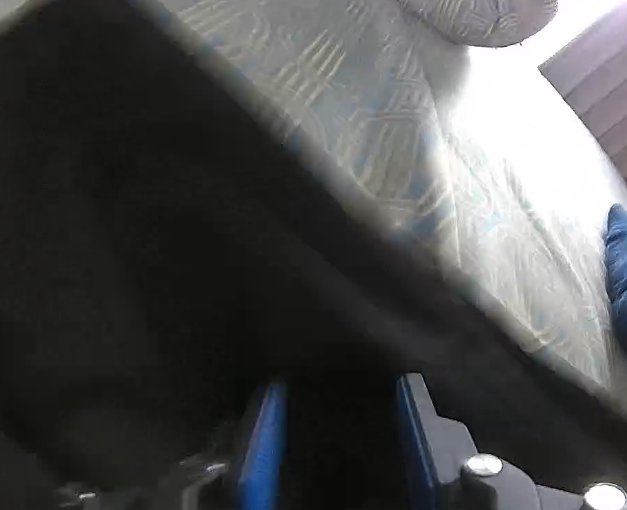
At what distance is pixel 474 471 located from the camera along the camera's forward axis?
7.0 cm

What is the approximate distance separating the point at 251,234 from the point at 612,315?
332mm

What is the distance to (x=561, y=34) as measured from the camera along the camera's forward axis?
165.6cm

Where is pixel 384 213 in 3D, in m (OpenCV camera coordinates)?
(0.031, -0.018, 0.182)

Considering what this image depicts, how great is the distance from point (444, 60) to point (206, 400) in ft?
1.399

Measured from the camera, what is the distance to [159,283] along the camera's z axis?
0.376ft

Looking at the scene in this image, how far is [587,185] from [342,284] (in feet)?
1.902

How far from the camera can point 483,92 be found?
0.430 metres

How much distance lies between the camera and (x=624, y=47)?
145.9 centimetres

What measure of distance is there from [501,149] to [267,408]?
336 millimetres

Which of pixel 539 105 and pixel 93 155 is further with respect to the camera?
pixel 539 105

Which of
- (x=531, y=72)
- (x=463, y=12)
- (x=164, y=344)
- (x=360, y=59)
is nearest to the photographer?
(x=164, y=344)

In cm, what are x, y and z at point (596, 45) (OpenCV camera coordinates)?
(135.1, -106.3, 152.6)

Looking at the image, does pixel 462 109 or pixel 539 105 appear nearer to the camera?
pixel 462 109

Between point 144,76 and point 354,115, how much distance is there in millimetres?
121

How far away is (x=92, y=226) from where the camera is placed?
0.108m

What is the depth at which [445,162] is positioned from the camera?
0.246 metres

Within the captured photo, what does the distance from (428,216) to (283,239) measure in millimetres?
92

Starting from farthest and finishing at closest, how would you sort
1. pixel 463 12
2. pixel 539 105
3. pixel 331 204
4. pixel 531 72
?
pixel 531 72 → pixel 539 105 → pixel 463 12 → pixel 331 204

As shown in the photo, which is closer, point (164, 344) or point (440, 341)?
point (164, 344)

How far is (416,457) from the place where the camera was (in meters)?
0.082

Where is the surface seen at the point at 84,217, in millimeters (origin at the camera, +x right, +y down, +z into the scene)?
(-65, -11, 107)

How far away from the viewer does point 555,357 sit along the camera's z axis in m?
0.209
